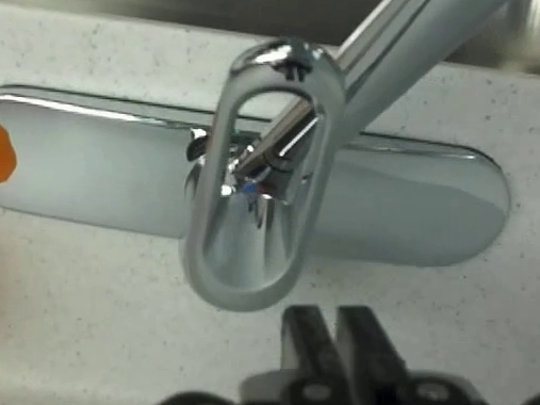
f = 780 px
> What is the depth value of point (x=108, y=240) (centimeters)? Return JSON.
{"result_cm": 37.8}
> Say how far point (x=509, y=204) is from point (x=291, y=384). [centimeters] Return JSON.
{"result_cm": 27.4}
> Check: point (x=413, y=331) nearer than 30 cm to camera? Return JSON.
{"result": false}
